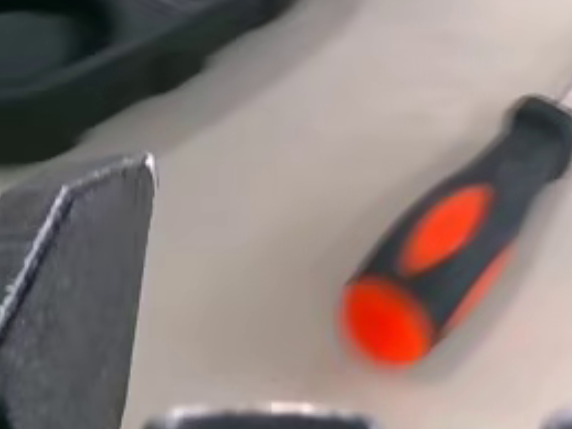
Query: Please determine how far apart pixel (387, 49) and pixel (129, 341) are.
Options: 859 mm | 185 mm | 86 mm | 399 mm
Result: 185 mm
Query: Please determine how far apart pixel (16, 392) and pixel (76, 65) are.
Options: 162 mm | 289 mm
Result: 162 mm
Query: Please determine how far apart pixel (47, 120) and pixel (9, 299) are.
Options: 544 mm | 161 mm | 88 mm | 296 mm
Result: 161 mm
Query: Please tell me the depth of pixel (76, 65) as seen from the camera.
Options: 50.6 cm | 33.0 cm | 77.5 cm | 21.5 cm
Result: 21.5 cm
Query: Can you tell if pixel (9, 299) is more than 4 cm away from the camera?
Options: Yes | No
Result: Yes
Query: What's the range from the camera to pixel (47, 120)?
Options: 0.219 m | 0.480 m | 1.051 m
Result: 0.219 m
